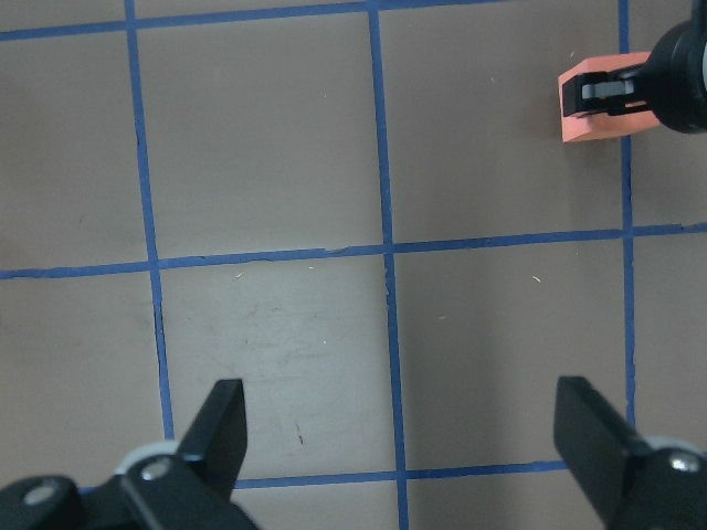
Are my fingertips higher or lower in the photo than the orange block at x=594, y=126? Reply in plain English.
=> In the photo, the fingertips appear lower than the orange block at x=594, y=126.
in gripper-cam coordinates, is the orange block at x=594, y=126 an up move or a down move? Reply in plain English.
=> Aiming the end effector at the orange block at x=594, y=126 requires, in the camera image, a move up.
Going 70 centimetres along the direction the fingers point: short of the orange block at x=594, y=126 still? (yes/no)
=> no
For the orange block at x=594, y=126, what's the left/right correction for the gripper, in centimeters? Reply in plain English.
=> The left-right offset of the orange block at x=594, y=126 with respect to the end effector is 17.6 centimetres right.
